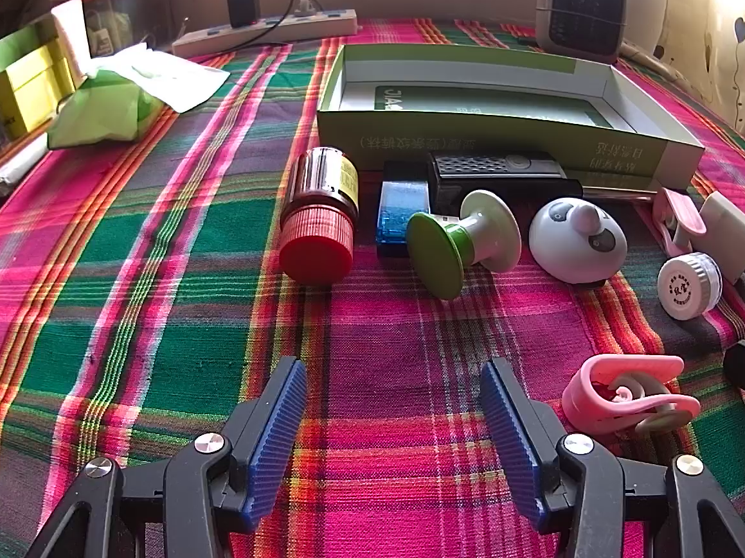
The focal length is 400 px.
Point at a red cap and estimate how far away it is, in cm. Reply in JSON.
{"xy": [316, 238], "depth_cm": 13.4}
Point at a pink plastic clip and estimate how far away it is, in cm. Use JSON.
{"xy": [616, 392], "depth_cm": 10.5}
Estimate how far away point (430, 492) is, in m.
0.099
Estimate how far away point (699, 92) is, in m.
0.466
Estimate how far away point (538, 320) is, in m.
0.142
